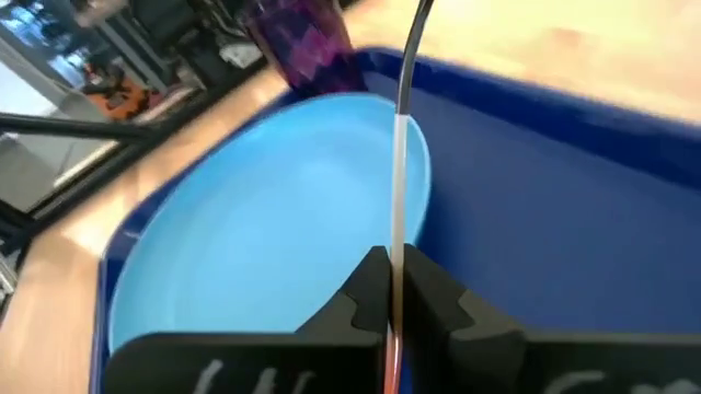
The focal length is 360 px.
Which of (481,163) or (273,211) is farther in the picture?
(273,211)

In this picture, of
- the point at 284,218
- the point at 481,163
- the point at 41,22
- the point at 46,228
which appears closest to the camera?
the point at 481,163

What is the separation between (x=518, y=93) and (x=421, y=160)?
3.60 inches

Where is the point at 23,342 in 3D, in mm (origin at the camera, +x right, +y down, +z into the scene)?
(-318, 138, 341)

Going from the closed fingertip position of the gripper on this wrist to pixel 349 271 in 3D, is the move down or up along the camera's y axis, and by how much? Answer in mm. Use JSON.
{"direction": "down", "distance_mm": 27}

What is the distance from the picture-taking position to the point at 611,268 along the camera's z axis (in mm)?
162

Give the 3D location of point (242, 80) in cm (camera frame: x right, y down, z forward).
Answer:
(-16.5, -18.0, 53.4)

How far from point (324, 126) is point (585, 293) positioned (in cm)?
23.0

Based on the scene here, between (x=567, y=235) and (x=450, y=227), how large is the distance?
0.202ft

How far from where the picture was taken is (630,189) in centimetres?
18.1

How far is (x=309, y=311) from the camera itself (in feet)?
0.710

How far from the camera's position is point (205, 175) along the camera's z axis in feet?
1.083

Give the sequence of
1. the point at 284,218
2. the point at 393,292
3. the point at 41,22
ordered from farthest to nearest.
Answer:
the point at 41,22, the point at 284,218, the point at 393,292

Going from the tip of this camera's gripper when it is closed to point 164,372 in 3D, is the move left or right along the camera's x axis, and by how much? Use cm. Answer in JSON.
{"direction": "left", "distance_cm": 3.0}

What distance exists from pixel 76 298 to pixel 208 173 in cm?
18.8

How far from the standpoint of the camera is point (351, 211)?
0.837ft

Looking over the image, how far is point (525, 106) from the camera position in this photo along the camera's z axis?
0.236 m

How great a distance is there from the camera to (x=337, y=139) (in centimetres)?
30.6

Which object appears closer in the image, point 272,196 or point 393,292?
point 393,292

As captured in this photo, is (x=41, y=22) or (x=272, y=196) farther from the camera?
(x=41, y=22)

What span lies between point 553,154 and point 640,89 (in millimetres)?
69

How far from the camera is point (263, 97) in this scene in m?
0.467

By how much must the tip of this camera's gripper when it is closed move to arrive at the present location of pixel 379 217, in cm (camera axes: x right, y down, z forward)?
(0.8, -0.7, 12.9)

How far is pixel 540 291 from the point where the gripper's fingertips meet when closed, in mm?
104

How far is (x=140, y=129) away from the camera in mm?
506

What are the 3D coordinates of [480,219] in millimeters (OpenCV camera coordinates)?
(76, 12, 210)

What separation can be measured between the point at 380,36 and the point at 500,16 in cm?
14.0
